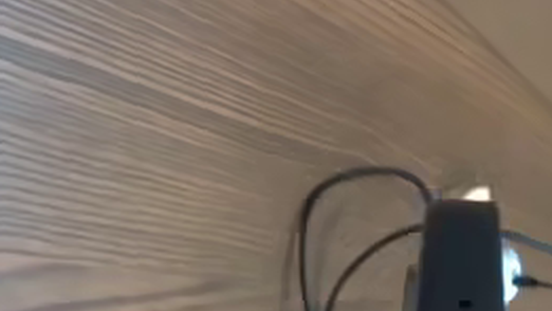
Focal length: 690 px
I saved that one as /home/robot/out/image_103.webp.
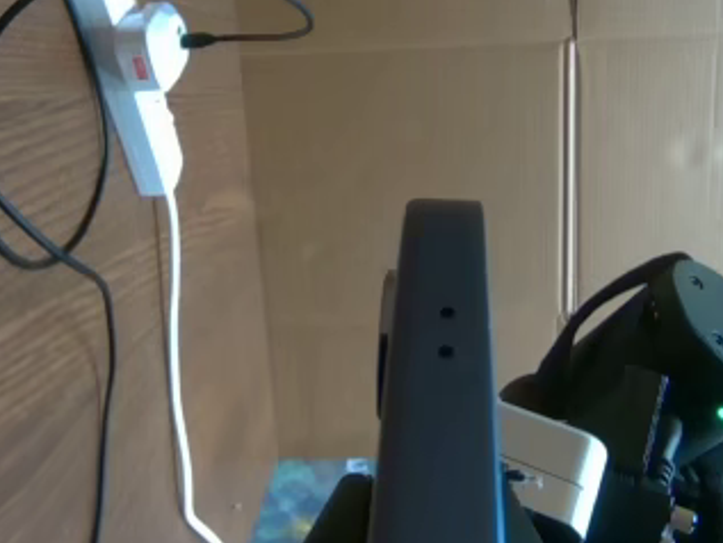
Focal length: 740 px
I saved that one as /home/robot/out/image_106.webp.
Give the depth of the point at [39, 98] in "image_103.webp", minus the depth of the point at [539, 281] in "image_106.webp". -72.7 cm
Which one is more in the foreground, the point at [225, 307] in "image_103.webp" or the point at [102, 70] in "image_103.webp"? the point at [102, 70] in "image_103.webp"
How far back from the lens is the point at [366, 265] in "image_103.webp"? 52.8 cm
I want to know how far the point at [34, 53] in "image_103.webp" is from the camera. 33.0 cm
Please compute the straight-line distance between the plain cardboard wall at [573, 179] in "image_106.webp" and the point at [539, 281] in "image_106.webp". 15.4 cm
